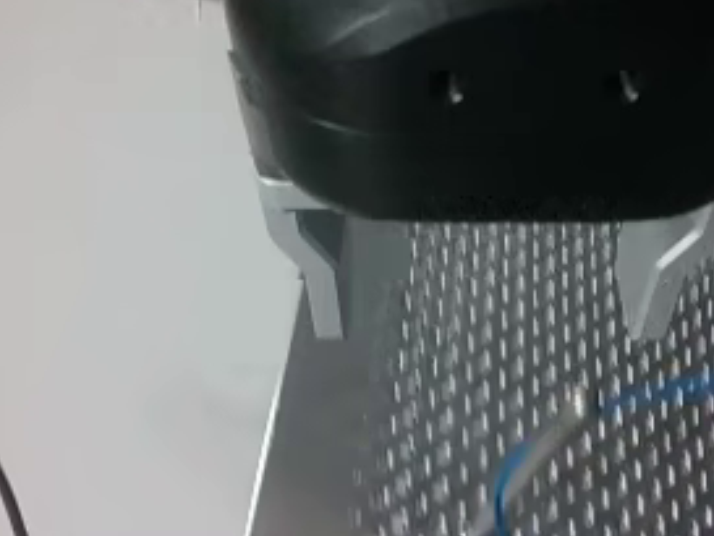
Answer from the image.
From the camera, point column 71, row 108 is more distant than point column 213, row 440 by 13.4 cm.
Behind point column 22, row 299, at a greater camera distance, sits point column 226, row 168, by 8.2 cm.
